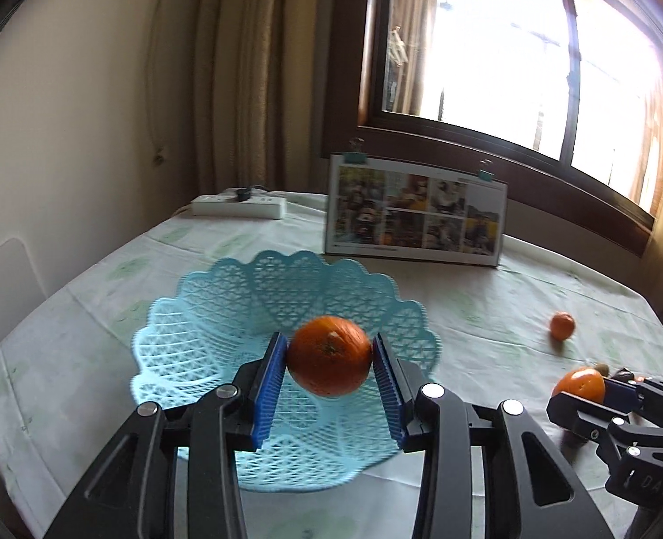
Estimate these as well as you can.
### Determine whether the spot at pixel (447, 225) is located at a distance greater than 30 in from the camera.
No.

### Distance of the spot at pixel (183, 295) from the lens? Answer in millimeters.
209 mm.

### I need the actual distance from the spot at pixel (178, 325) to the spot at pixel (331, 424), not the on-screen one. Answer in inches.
5.7 in.

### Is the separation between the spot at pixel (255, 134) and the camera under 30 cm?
No.

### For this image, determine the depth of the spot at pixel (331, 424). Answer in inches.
6.8 in.

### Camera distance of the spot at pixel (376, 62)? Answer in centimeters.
70.1 cm.

